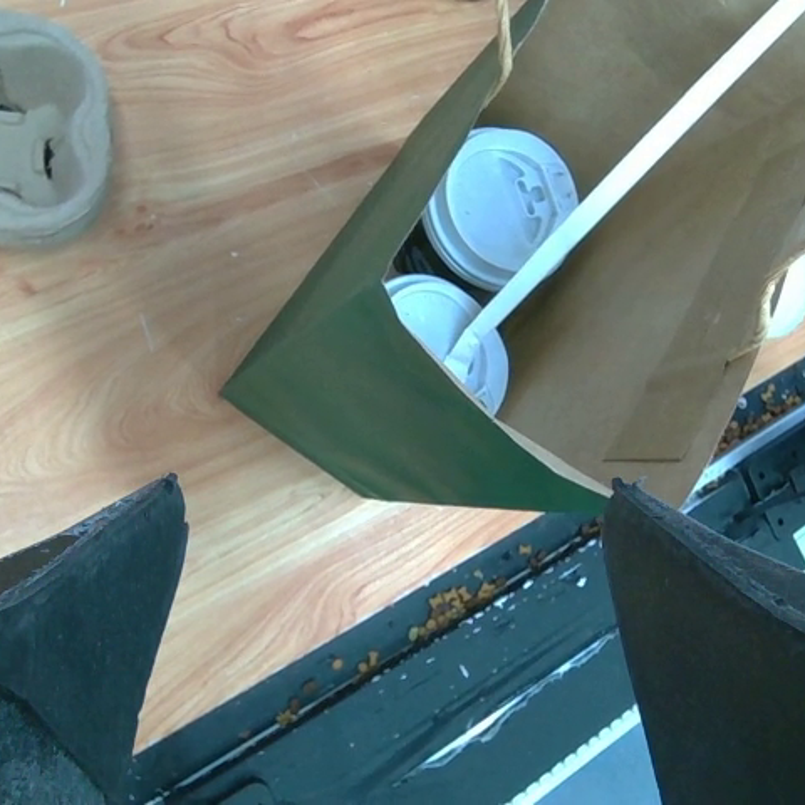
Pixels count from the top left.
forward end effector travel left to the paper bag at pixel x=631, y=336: 130 millimetres
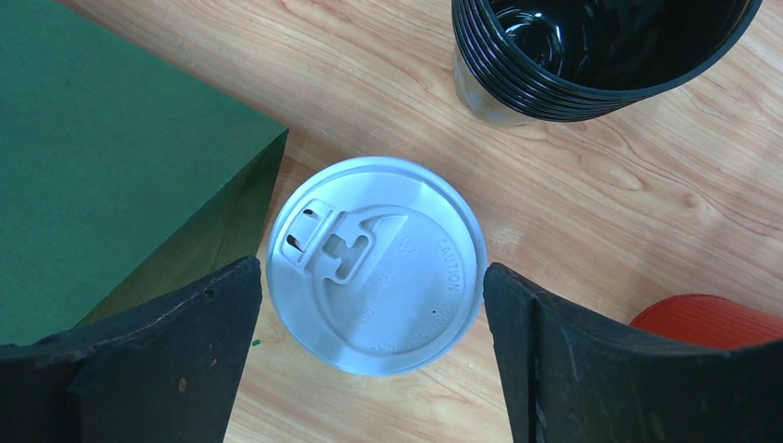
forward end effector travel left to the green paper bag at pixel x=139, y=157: 28 millimetres
